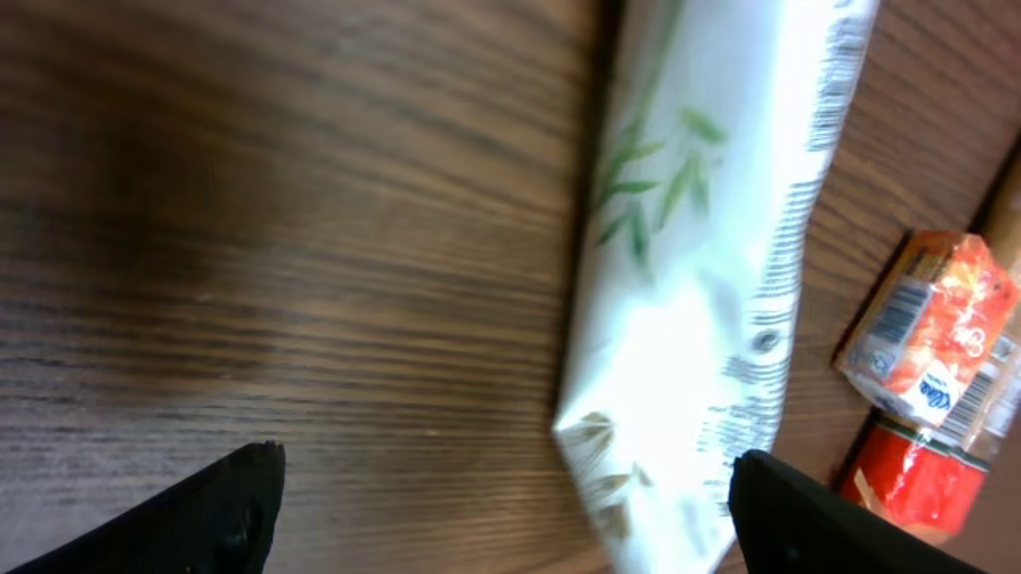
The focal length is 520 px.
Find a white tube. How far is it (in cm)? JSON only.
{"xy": [701, 273], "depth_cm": 12.3}
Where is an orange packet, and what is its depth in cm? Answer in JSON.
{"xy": [942, 326], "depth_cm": 21.5}
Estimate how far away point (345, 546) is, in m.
0.14
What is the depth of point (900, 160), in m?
0.21
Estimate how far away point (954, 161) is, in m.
0.23
